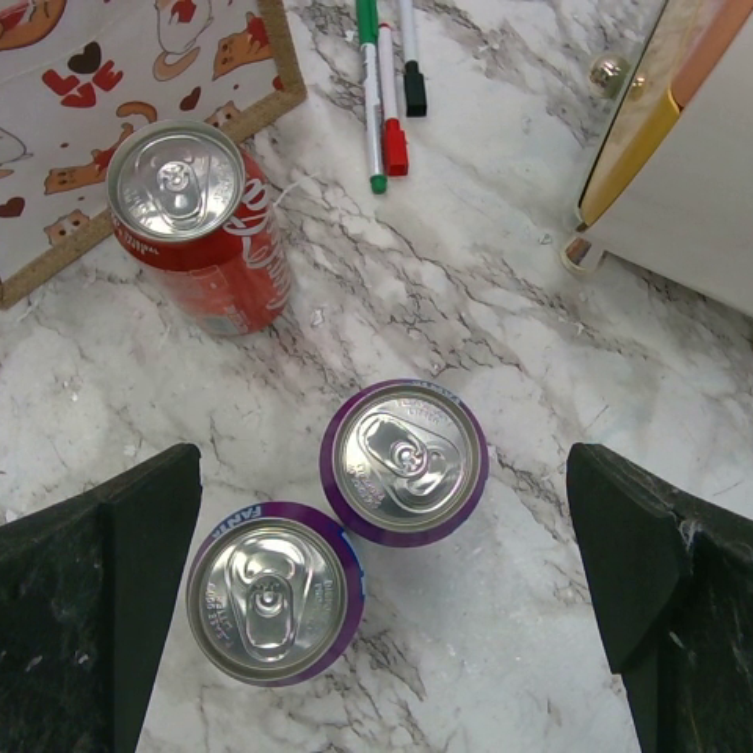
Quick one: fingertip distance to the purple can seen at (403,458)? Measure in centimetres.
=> About 7.7 cm.
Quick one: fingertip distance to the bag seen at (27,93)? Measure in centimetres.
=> About 22.5 cm.
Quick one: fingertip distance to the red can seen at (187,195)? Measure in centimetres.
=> About 15.3 cm.
